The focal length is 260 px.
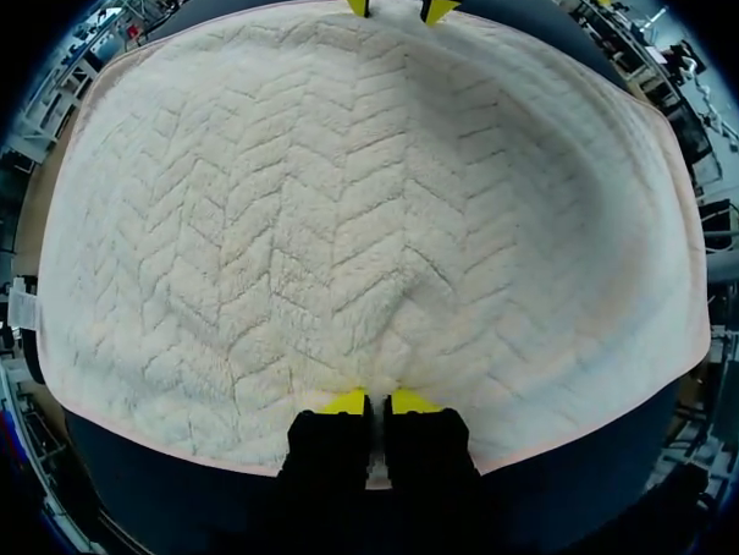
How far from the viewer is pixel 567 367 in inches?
3.93

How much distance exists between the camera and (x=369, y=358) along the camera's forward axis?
0.095 meters

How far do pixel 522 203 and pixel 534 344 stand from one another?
2.61 inches

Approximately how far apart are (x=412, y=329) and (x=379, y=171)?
6.5 centimetres

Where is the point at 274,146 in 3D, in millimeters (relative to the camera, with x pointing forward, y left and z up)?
(99, 42, 58)

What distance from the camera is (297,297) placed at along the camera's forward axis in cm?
9.5

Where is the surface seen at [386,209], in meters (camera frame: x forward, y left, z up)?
(0.100, -0.007, 0.027)

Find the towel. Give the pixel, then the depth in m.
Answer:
(364, 205), 0.099 m

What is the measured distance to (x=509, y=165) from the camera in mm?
106

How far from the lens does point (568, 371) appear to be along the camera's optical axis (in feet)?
0.328

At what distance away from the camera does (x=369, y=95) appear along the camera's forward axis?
103mm

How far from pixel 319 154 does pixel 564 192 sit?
0.129 metres

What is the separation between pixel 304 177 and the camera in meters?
0.099

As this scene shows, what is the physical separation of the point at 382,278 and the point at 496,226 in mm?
55

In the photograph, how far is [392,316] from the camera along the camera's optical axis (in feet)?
0.317
